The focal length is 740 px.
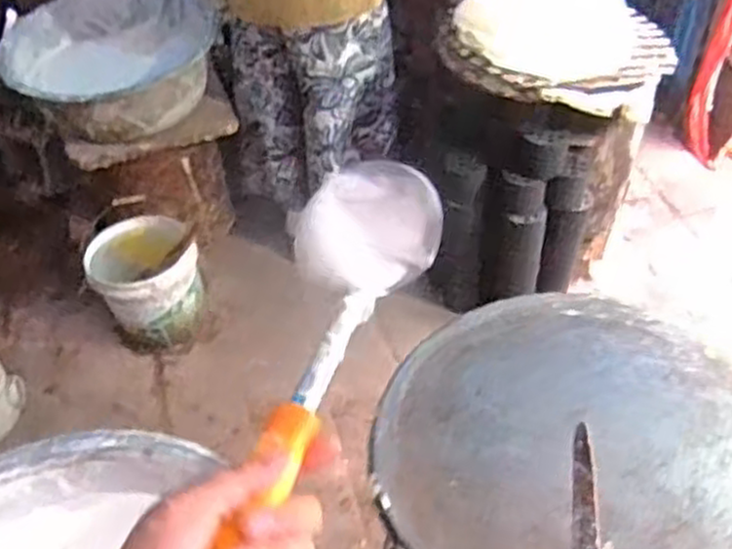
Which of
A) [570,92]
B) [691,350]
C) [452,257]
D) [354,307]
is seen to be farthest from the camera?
[452,257]

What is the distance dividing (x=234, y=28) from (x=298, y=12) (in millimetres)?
183

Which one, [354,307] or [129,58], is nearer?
[354,307]

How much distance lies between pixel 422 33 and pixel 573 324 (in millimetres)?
1838

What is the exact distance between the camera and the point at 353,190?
1.848ft

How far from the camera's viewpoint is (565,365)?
73.5 cm

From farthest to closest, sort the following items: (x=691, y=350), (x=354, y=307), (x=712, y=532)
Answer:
(x=691, y=350) → (x=712, y=532) → (x=354, y=307)

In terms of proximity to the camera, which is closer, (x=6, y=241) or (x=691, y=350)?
(x=691, y=350)

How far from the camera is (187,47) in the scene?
2046 millimetres

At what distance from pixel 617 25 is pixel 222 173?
1075 millimetres

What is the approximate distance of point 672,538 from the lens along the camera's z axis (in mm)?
592

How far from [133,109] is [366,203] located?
1414 millimetres

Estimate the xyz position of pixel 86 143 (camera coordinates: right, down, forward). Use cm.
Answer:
(-65.7, -29.4, 184.4)

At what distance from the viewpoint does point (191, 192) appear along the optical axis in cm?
203.7

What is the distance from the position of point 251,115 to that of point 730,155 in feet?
5.224

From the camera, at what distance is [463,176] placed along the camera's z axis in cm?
176.5

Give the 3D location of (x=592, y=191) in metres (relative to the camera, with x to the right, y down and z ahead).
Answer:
(0.549, -0.190, 1.837)

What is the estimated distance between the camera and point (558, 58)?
1.602 metres

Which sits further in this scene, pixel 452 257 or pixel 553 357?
pixel 452 257

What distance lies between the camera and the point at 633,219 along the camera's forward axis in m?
2.276

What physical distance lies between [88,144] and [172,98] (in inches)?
8.86

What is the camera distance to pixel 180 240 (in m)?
1.956

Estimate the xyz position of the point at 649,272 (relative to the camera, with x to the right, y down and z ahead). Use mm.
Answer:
(814, 4, 2132)
